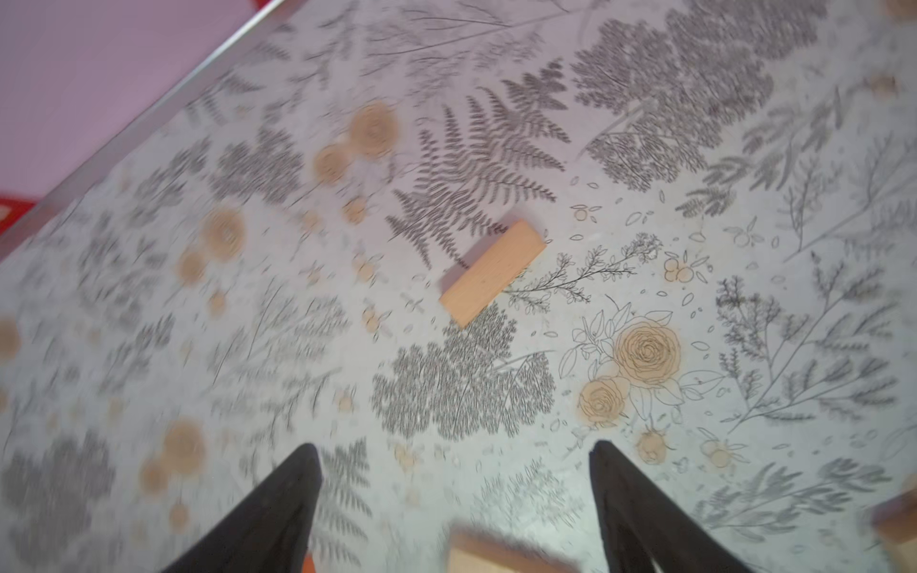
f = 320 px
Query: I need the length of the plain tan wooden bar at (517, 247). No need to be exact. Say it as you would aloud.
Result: Seven centimetres.
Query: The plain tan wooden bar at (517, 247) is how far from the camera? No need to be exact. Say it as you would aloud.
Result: Twenty-one centimetres.
